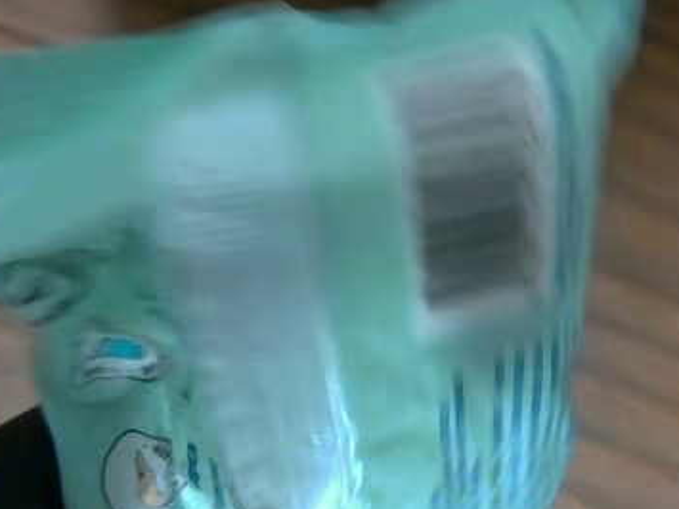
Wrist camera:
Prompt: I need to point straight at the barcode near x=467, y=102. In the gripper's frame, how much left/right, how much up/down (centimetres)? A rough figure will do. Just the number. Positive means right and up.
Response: 1, 5

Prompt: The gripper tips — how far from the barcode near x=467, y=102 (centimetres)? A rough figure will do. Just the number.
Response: 5

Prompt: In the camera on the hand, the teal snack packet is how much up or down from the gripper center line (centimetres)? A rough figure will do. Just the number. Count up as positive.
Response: 4

